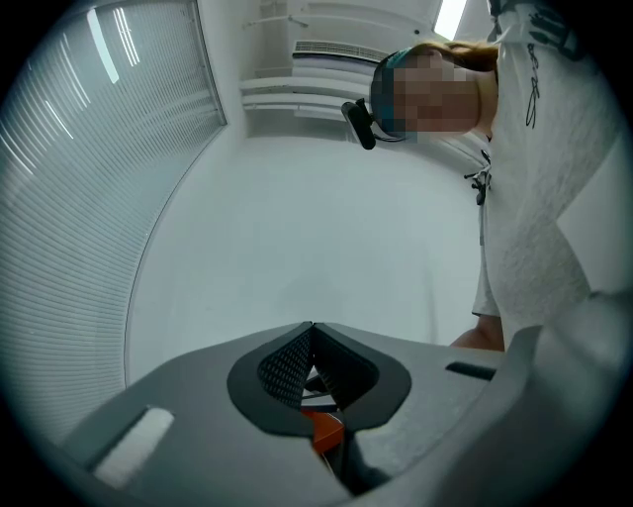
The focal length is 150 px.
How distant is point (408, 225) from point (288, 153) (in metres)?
1.188

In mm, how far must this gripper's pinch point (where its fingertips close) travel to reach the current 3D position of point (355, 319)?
737

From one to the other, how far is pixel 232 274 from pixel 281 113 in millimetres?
1981

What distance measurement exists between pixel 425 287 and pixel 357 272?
475 millimetres

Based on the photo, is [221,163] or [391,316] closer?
[391,316]

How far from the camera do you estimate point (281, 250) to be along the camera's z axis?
0.873 metres

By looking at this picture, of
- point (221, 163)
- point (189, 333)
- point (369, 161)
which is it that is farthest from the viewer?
point (369, 161)

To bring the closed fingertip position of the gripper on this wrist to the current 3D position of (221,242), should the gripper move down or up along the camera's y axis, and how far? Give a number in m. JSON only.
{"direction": "up", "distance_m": 0.111}

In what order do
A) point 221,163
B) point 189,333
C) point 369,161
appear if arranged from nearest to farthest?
1. point 189,333
2. point 221,163
3. point 369,161

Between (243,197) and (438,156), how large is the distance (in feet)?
7.586

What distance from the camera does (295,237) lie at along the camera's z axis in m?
0.907

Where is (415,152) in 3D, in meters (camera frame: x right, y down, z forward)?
(1.181, -1.175, 1.382)

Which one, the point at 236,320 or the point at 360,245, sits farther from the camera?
the point at 360,245

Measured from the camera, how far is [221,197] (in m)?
1.008

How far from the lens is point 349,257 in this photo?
0.869 metres

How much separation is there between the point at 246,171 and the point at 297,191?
516 mm

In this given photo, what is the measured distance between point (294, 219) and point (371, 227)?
0.514m

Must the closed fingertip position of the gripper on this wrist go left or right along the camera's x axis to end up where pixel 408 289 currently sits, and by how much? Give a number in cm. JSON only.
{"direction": "right", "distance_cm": 55.7}

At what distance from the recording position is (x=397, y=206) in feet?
3.405

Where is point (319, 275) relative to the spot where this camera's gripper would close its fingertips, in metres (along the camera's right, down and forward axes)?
(0.013, 0.086, 0.715)

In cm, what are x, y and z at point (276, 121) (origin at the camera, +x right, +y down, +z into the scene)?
(-49.6, -161.9, 148.2)

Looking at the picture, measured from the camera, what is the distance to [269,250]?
2.854 feet

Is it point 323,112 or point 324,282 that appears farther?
point 323,112

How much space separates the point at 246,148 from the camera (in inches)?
49.37

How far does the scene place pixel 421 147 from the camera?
1451 mm

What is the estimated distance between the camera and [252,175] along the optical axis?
43.23 inches

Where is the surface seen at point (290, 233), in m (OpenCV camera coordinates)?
(-0.162, -0.111, 0.915)
